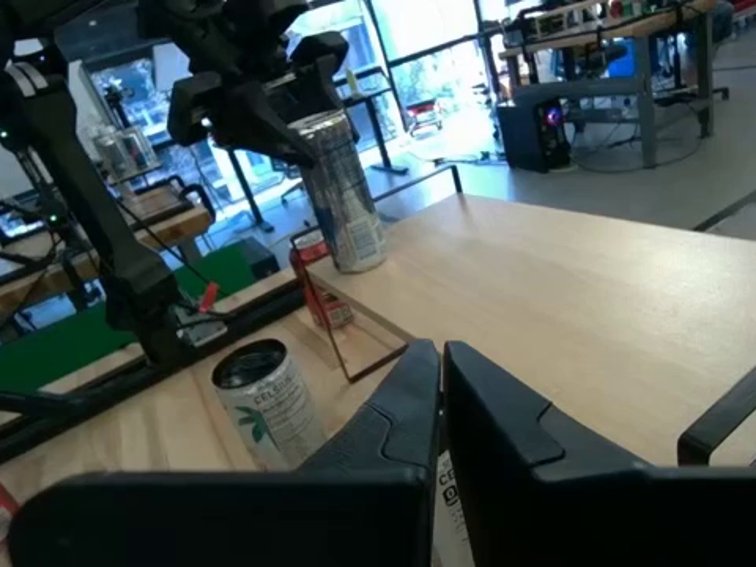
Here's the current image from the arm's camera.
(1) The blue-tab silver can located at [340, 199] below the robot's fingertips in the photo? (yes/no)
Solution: no
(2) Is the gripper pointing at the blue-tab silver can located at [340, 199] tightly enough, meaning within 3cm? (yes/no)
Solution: no
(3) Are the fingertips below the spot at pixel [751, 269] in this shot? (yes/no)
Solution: yes
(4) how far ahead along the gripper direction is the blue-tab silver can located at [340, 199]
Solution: 324mm
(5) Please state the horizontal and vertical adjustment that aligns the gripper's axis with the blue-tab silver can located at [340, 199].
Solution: 60mm to the left / 32mm down
